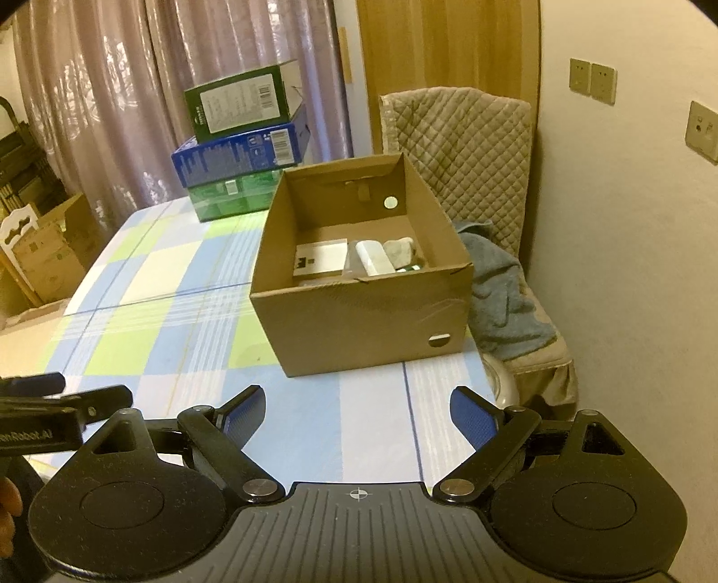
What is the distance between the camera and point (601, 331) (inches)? 27.7 in.
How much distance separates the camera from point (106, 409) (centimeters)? 14.9 cm.
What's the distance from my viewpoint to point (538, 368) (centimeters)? 72.6 cm.
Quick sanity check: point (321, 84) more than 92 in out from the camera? No.
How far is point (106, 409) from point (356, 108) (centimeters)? 119.5 cm.
